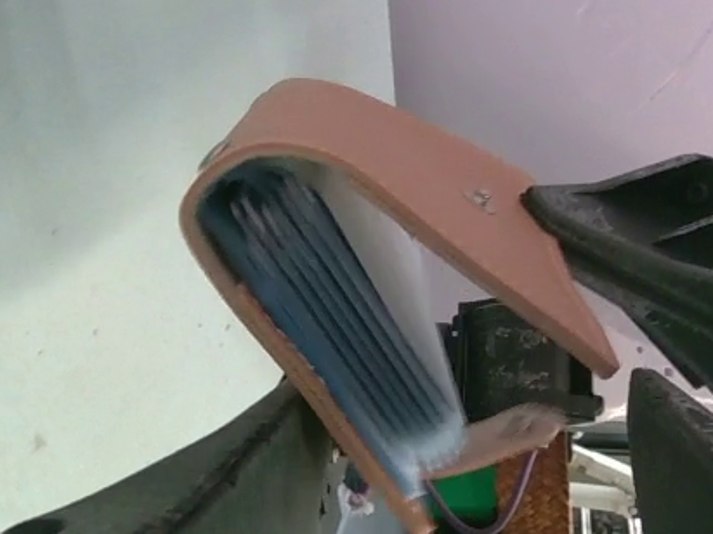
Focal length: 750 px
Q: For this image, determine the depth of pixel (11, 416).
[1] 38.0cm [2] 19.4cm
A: 2
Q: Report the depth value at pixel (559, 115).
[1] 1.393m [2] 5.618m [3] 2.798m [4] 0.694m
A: 4
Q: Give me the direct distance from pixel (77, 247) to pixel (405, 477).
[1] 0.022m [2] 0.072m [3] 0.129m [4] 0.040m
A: 3
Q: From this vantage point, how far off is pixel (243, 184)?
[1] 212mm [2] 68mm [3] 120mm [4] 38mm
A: 3
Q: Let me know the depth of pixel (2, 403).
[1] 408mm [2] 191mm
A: 2
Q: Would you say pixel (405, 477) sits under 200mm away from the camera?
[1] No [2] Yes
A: 2
